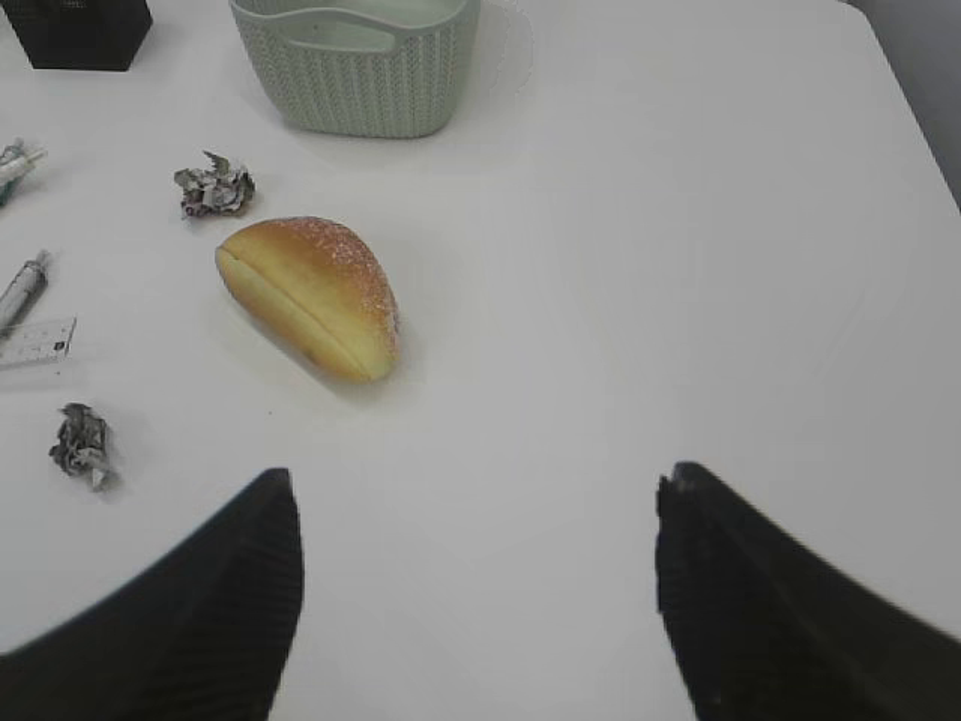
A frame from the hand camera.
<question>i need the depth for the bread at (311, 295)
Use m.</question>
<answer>~0.361 m</answer>
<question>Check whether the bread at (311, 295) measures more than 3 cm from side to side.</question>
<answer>yes</answer>
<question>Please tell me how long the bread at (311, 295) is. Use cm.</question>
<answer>~10.3 cm</answer>
